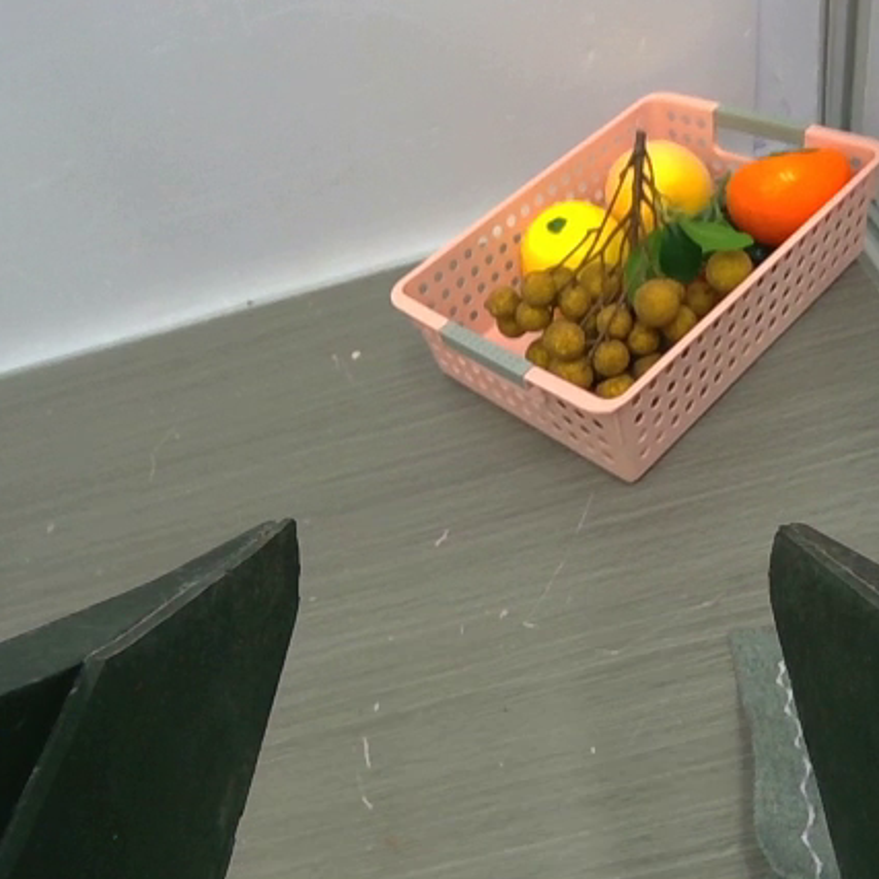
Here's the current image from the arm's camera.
How far is the pink basket at pixel <624, 433> from where the picture was taken?
A: 45.8 cm B: 152.5 cm C: 83.6 cm D: 278.2 cm
Answer: A
By how much, and which way, is the pink basket at pixel <624, 433> off to the side of the gripper?
A: right: 4.8 cm B: left: 4.8 cm
Answer: A
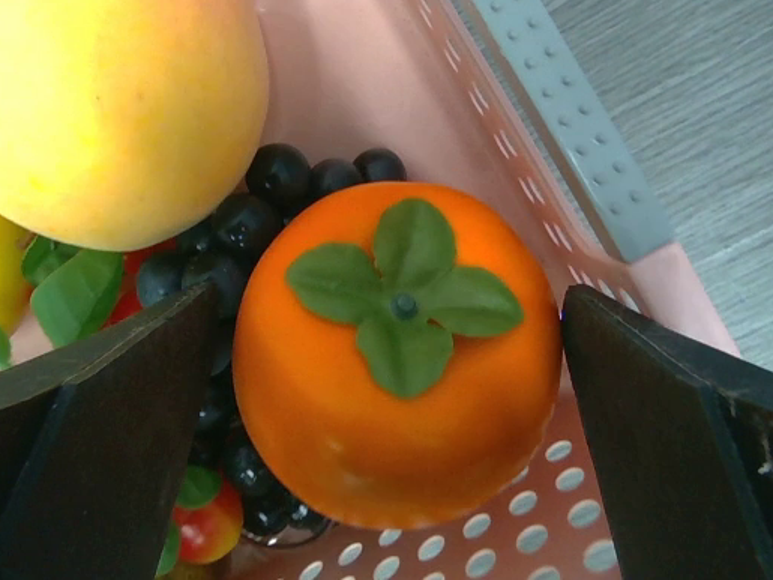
How far is the orange round fruit at pixel <378, 459> from where the picture was taken?
A: 23.9 cm B: 11.5 cm
Answer: B
By how much, and which way, is the orange round fruit at pixel <378, 459> off to the side of the gripper? I need it in centimeters.
Answer: Left: 0.1 cm.
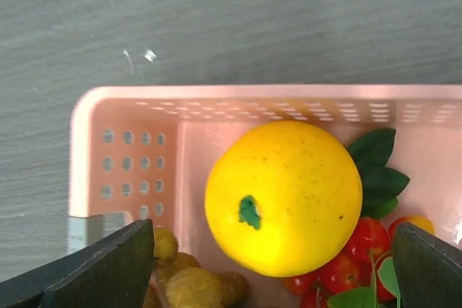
How far is the yellow round fruit at pixel <284, 191> from where the picture was taken?
A: 38.8 cm B: 18.0 cm
Answer: B
By how much, and which way, is the yellow round fruit at pixel <284, 191> off to the side of the gripper? I need it in centimeters.
Answer: Right: 0.5 cm.
